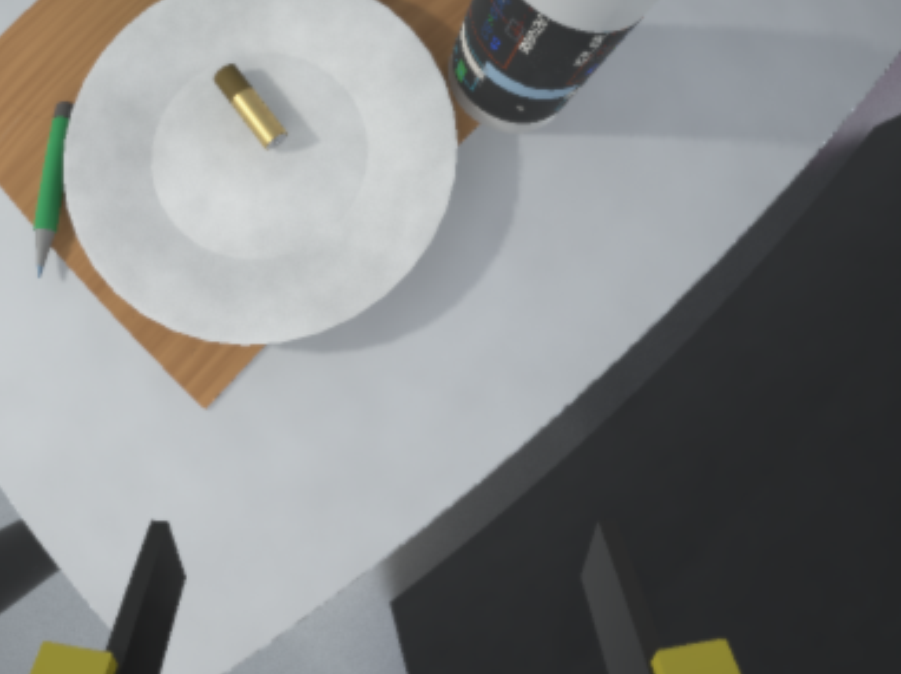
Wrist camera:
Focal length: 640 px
What's the left-right separation from the fingertips to the marker at <50, 184>?
left 0.175 m
What's the left-right separation from the fingertips to the battery at <251, 107>?
left 0.066 m
What's the left-right separation from the fingertips to the plate at <237, 201>?
left 0.075 m
What's the left-right separation from the fingertips to point <487, 246>?
right 0.054 m
How far is the plate at <237, 201> in front of your fingers, counting only the direction they point?
~0.215 m
Camera-to-marker at <50, 184> range?
~0.299 m
how far ahead along the gripper direction is the battery at <251, 107>
~0.228 m
